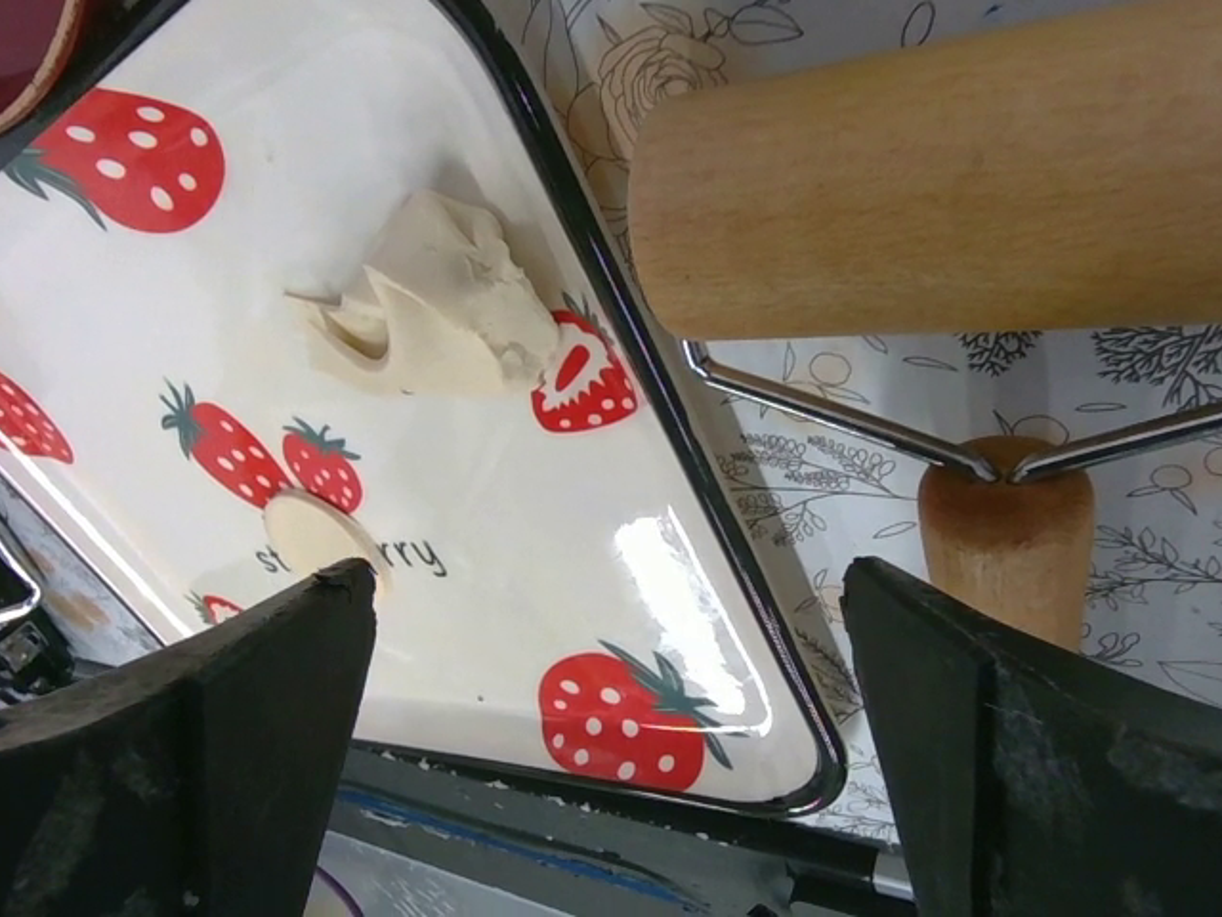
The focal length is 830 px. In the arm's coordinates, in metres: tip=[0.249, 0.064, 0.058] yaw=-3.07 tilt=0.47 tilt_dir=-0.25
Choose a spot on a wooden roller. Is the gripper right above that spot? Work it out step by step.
Wooden roller: pixel (1131, 163)
Going straight down, the gripper lands at: (691, 439)
Gap right in the picture: about 0.057 m
Gap up in the picture: about 0.077 m
Picture right, in the arm's axes = (cos(yaw), sin(yaw)) = (cos(-3.07), sin(-3.07)) = (-0.997, -0.072)
Picture up, in the arm's axes = (-sin(yaw), cos(yaw)) = (0.072, -0.997)
Move = gap right * picture right + gap up * picture up = 0.057 * (-0.997, -0.072) + 0.077 * (0.072, -0.997) = (-0.051, -0.081) m
Goal = tip + move = (0.249, 0.064) + (-0.051, -0.081) = (0.198, -0.017) m
Length of the move = sqrt((-0.051)^2 + (-0.081)^2) = 0.096 m
Lined up (within 0.02 m)? 0.096 >= 0.02, so no
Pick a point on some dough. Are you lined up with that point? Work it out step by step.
Dough: pixel (440, 325)
Going straight down, the gripper lands at: (691, 439)
Gap right in the picture: about -0.056 m
Gap up in the picture: about 0.018 m
Picture right, in the arm's axes = (cos(yaw), sin(yaw)) = (cos(-3.07), sin(-3.07)) = (-0.997, -0.072)
Picture up, in the arm's axes = (-sin(yaw), cos(yaw)) = (0.072, -0.997)
Move = gap right * picture right + gap up * picture up = -0.056 * (-0.997, -0.072) + 0.018 * (0.072, -0.997) = (0.057, -0.014) m
Goal = tip + move = (0.249, 0.064) + (0.057, -0.014) = (0.306, 0.050) m
Length of the move = sqrt(0.057^2 + (-0.014)^2) = 0.059 m
Lined up (within 0.02 m)? 0.059 >= 0.02, so no
